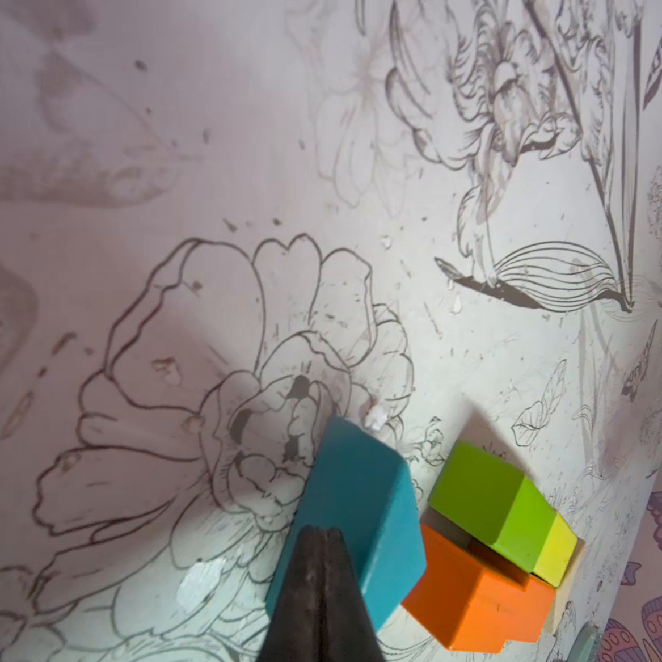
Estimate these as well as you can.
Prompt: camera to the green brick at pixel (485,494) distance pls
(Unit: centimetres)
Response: 15.1

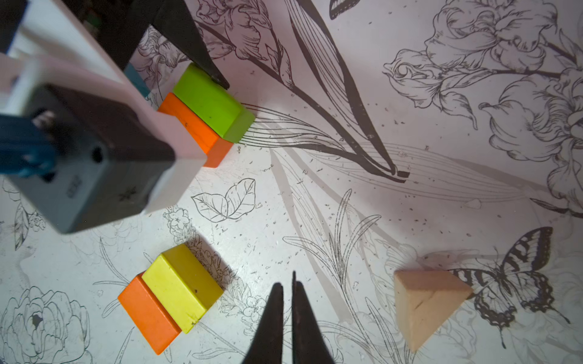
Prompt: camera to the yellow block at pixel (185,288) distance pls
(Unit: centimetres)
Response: 16.9

